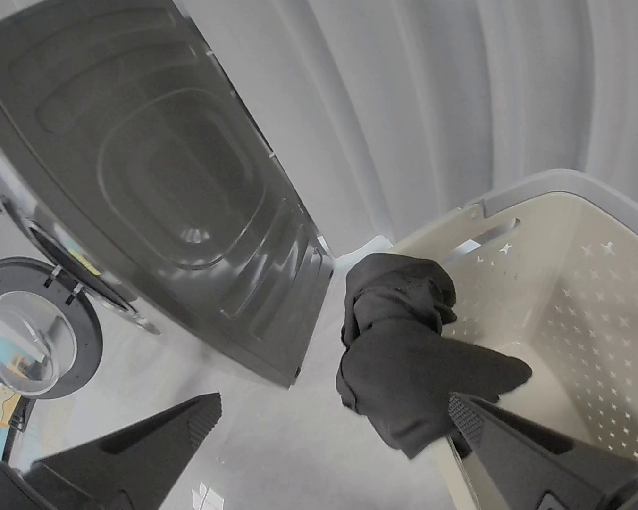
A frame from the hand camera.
(1) distance from camera to the point at <292, 233>?
Solution: I'd say 57.5 cm.
(2) Looking from the camera, how much further away is the point at <458, 327> than the point at <363, 396>?
Solution: 16.0 cm behind.
(3) For this image, determine the depth of the point at <441, 255>.
Solution: Somewhere near 21.5 cm.
(4) How much extra distance from the camera does the point at <189, 374> have compared with the point at <203, 189>?
Solution: Roughly 33.6 cm farther from the camera.
(5) Range to the point at <221, 145>?
Solution: The point at <221, 145> sits about 41.0 cm away.
(6) In three-dimensional space, how far apart are the point at <458, 327> and the point at <292, 233>?
Solution: Straight line: 40.3 cm.
